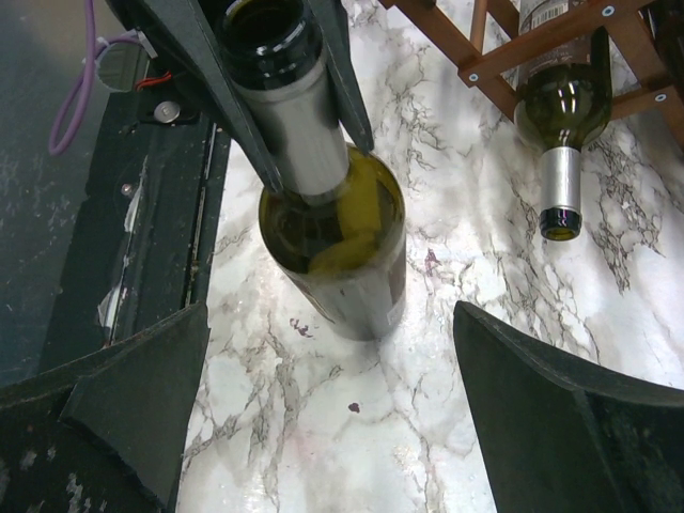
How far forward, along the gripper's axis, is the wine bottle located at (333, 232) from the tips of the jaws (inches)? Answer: Approximately 1.6 in.
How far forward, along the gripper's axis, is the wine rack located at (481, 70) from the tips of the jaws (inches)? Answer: Approximately 10.7 in.
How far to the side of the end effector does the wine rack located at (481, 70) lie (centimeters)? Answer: Right: 12.4 cm.
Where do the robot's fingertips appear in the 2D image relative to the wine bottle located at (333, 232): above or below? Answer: Below.
